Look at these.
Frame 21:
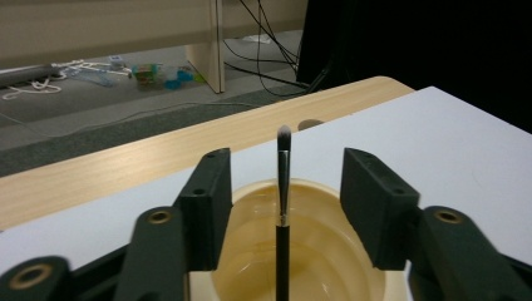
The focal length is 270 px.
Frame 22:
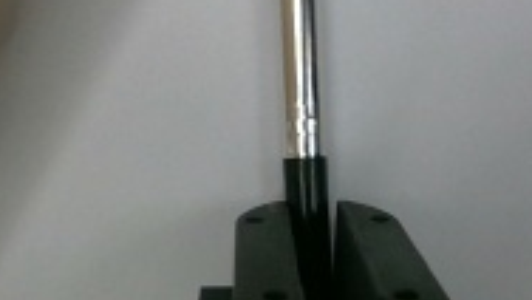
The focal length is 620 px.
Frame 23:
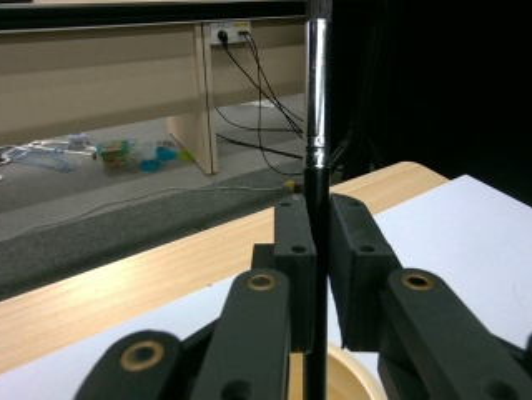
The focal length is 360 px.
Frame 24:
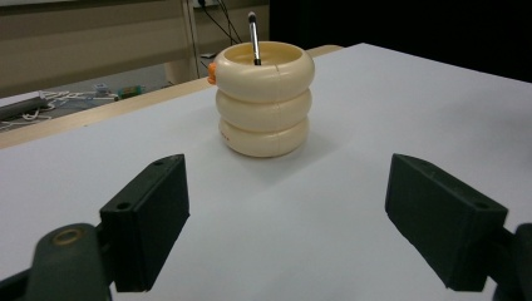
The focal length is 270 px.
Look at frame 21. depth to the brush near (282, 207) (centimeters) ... 14
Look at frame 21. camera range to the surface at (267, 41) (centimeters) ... 234
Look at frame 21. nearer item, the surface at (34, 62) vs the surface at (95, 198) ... surface at (95, 198)
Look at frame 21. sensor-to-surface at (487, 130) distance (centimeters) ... 38
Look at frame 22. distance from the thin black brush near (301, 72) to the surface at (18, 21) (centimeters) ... 5
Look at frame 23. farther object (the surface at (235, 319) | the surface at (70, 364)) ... surface at (70, 364)
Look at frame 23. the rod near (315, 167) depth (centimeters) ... 11
